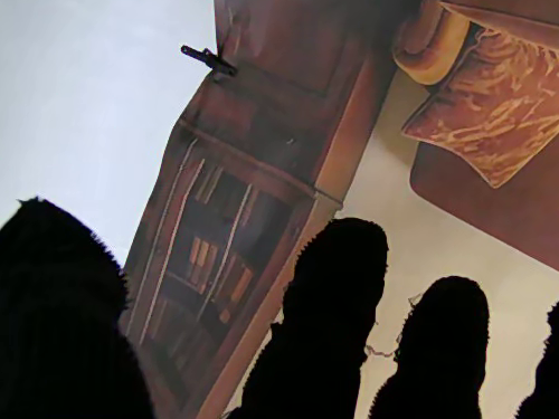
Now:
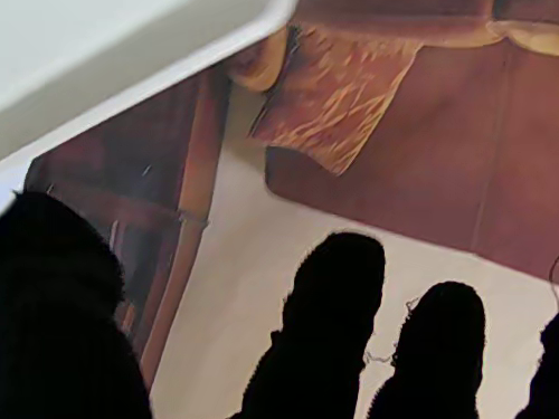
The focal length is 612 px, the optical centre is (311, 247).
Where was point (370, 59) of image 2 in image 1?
[555, 74]
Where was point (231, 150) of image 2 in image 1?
[381, 139]
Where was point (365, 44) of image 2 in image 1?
[553, 57]
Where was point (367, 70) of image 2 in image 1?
[548, 86]
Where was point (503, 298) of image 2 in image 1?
out of view
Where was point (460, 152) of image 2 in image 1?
out of view
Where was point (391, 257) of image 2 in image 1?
[534, 288]
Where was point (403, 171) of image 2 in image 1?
out of view
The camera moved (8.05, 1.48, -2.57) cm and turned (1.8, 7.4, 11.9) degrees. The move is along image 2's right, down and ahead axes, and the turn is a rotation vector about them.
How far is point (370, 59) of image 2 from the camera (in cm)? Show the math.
Match in image 1: (555, 74)
Lens distortion: small
Without the rotation = (555, 74) rotated by (-1.8, -7.4, -11.9) degrees = (430, 64)
Disparity in x = 430 - 370 = 60 px
Pixels from centre = 430 - 311 = 119 px
Depth = (focal length * move right - pixels from centre * move ahead) / disparity = (612 * 8.05 - 119 * (-2.57)) / 60 = (4926.6 - (-305.83)) / 60 = 5232.43 / 60 = 87.2 cm
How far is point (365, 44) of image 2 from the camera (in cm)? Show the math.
Match in image 1: (553, 57)
Lens distortion: small
Without the rotation = (553, 57) rotated by (-1.8, -7.4, -11.9) degrees = (425, 49)
Disparity in x = 425 - 365 = 60 px
Pixels from centre = 425 - 311 = 114 px
Depth = (focal length * move right - pixels from centre * move ahead) / disparity = (612 * 8.05 - 114 * (-2.57)) / 60 = (4926.6 - (-292.98)) / 60 = 5219.58 / 60 = 87.0 cm
